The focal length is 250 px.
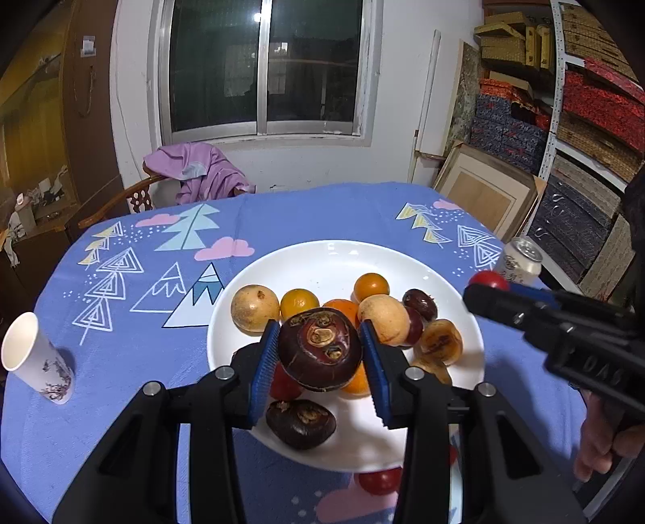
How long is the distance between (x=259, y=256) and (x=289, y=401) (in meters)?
0.21

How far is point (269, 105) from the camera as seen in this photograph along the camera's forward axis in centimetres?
109.0

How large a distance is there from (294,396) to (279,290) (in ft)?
0.45

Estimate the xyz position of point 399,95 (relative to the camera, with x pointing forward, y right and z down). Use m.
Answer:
(1.069, 0.441, -0.932)

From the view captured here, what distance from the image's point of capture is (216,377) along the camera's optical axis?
2.86 inches

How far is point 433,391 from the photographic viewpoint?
0.217 ft

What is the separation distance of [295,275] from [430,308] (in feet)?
0.50

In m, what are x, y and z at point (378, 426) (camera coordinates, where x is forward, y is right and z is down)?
(0.162, 0.047, 0.127)

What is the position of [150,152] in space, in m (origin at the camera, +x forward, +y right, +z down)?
(0.948, -0.855, -0.578)

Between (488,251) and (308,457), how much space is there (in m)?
0.42

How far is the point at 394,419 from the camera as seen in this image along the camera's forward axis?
0.06 m

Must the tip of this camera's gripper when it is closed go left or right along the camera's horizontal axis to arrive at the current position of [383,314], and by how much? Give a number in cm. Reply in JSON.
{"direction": "right", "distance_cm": 4.7}

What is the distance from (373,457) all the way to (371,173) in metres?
1.41

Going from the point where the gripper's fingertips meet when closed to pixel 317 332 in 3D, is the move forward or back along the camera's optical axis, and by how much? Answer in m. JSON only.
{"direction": "back", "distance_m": 0.026}

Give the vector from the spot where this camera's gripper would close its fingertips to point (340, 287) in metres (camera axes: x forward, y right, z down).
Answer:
(0.154, 0.025, -0.009)

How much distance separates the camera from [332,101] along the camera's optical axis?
1.16 meters

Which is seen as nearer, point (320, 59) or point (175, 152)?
point (175, 152)

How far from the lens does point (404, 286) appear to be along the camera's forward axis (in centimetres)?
28.3

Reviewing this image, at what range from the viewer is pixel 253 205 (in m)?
0.43

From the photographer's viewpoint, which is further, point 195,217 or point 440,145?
point 440,145

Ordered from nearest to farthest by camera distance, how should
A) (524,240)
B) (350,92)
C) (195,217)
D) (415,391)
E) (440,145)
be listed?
(415,391), (524,240), (195,217), (350,92), (440,145)

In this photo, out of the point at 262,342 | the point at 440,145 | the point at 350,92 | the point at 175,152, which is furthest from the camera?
the point at 440,145

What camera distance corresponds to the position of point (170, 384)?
178 millimetres

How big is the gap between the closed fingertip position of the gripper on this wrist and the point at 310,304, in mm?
90

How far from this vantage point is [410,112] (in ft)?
3.74

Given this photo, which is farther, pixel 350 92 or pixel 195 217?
pixel 350 92

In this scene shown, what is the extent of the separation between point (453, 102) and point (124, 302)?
66.34 inches
